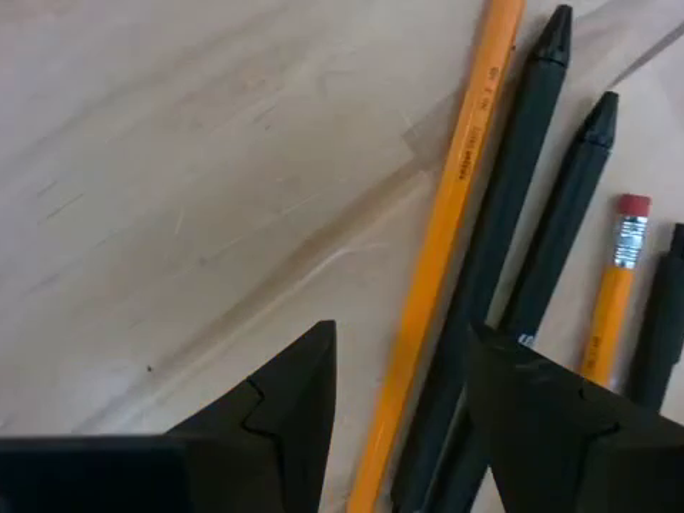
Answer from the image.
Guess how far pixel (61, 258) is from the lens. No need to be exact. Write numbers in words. Eleven centimetres
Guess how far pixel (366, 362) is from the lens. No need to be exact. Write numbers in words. Thirteen centimetres
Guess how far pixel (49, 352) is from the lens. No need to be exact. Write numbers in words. Twelve centimetres
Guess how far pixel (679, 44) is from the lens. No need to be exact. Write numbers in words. Eleven centimetres
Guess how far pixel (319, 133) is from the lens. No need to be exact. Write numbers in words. Eleven centimetres
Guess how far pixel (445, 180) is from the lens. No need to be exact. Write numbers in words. Eleven centimetres
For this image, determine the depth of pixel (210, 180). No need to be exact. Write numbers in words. Eleven centimetres
